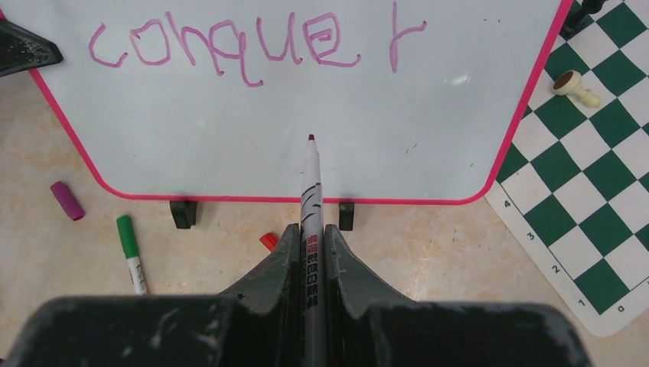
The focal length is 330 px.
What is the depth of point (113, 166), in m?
0.282
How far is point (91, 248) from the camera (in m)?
0.326
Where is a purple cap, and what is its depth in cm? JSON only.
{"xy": [63, 195], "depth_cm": 32.5}
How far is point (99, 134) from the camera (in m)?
0.262
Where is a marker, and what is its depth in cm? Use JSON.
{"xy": [125, 223], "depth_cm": 32.0}
